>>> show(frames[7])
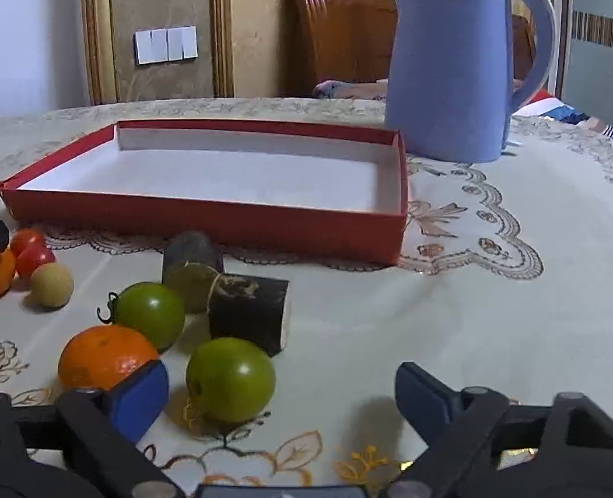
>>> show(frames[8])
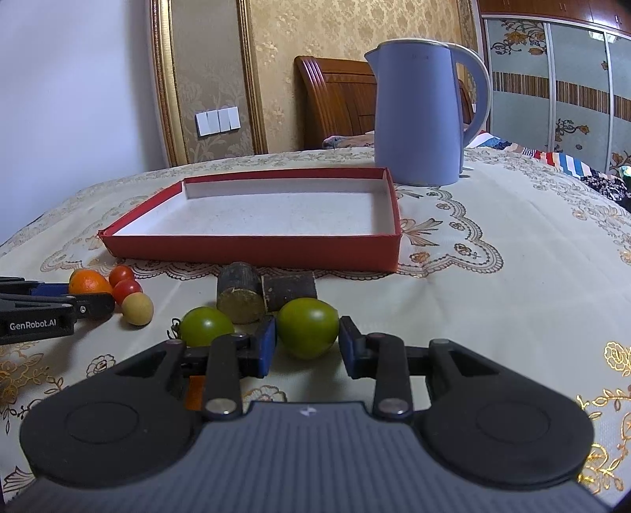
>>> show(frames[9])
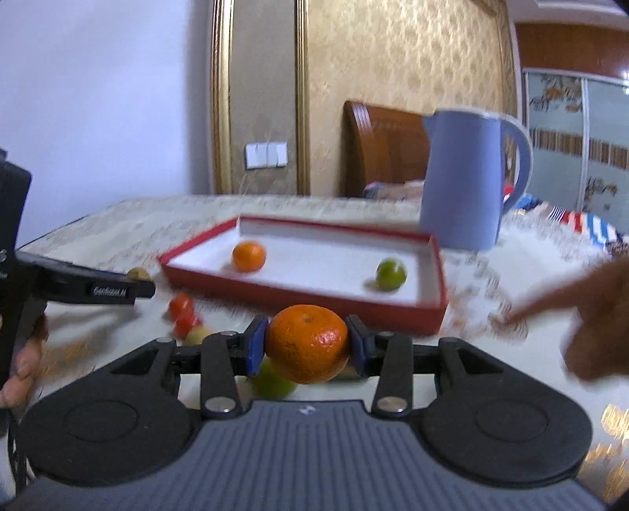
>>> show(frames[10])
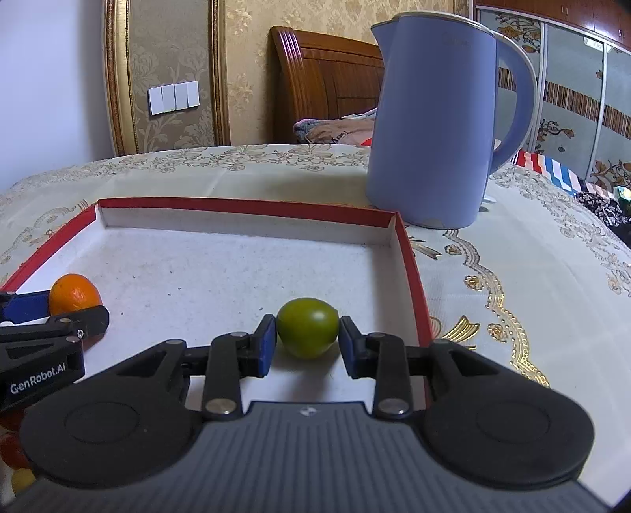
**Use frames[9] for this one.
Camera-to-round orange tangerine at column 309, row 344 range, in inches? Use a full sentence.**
The distance from the camera to the round orange tangerine at column 309, row 344 comes out to 4.4in.

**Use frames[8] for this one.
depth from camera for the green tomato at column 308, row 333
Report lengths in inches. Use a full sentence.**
The z-distance from the camera to the green tomato at column 308, row 333 is 5.1in.

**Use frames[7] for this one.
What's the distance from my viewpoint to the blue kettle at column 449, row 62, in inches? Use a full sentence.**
The distance between the lens and the blue kettle at column 449, row 62 is 16.3in.

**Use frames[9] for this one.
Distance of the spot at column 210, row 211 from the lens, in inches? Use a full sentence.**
The spot at column 210, row 211 appears at a camera distance of 25.8in.

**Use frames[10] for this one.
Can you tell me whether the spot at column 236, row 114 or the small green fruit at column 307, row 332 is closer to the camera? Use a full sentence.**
For the spot at column 236, row 114 versus the small green fruit at column 307, row 332, closer to the camera is the small green fruit at column 307, row 332.

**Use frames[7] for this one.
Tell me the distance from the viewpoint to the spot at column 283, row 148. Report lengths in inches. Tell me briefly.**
The spot at column 283, row 148 sits 16.8in from the camera.

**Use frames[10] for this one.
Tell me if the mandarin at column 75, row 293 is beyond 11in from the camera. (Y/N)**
N.

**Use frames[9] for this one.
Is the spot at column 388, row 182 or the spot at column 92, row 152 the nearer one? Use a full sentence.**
Of the spot at column 388, row 182 and the spot at column 92, row 152, the shallower in depth is the spot at column 92, row 152.

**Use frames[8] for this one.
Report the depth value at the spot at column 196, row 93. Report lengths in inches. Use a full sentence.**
The camera is separated from the spot at column 196, row 93 by 35.9in.

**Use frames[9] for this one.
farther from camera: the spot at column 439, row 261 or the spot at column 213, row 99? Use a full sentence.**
Between the spot at column 439, row 261 and the spot at column 213, row 99, the greater distance from the camera belongs to the spot at column 213, row 99.

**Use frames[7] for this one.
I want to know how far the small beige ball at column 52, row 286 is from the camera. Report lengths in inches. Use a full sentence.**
The small beige ball at column 52, row 286 appears at a camera distance of 8.3in.

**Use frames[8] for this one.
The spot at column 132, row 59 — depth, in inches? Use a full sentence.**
The spot at column 132, row 59 lies at roughly 30.5in from the camera.

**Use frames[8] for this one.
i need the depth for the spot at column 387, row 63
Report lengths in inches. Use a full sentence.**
The z-distance from the camera to the spot at column 387, row 63 is 14.3in.

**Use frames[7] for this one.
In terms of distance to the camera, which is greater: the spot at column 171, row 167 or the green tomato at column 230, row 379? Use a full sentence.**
In terms of distance to the camera, between the spot at column 171, row 167 and the green tomato at column 230, row 379 the larger belongs to the spot at column 171, row 167.

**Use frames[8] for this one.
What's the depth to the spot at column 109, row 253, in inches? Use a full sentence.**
The distance from the camera to the spot at column 109, row 253 is 11.3in.

